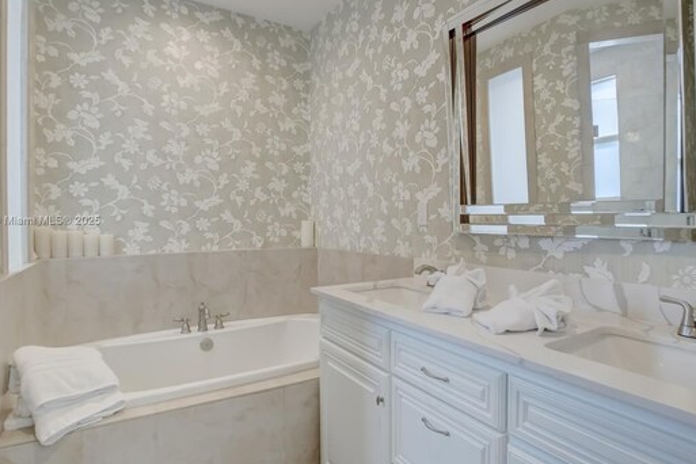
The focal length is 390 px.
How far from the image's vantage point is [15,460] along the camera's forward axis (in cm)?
139

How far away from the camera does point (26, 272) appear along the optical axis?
1842mm

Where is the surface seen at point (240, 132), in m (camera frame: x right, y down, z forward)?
(-0.75, -0.70, 2.72)

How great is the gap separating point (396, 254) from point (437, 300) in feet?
2.54

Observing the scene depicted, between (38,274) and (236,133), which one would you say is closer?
(38,274)

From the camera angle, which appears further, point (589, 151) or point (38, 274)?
point (38, 274)

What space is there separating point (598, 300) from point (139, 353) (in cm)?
234

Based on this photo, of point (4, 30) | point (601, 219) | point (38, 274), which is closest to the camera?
point (601, 219)

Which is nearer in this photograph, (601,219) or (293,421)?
(601,219)

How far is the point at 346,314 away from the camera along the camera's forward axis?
5.16 feet

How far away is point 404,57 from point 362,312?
4.33ft

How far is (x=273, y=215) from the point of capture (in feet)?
9.38

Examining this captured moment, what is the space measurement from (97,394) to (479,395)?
1462 mm

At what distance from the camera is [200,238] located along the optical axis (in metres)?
2.61

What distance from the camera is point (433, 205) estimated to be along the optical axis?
1811mm

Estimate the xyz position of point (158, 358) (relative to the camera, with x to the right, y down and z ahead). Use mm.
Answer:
(-1124, 750, 2360)

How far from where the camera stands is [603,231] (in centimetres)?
114

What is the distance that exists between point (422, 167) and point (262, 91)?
1.52 m

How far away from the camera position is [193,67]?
2.56 meters

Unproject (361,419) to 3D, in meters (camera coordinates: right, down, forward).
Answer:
(0.05, 0.71, 1.49)

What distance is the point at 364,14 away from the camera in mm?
2279

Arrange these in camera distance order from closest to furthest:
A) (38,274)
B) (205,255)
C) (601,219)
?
(601,219) → (38,274) → (205,255)

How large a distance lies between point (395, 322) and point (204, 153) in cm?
191
